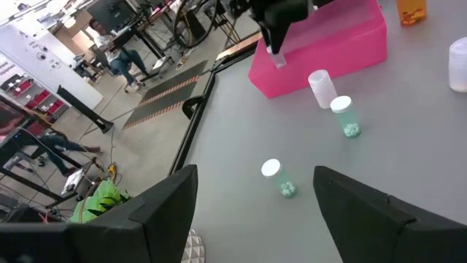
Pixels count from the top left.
(1) Estimate the distance from the fingertips to the white cap at [341, 103].
Options: 24 cm | 17 cm | 47 cm | 34 cm
Solution: 24 cm
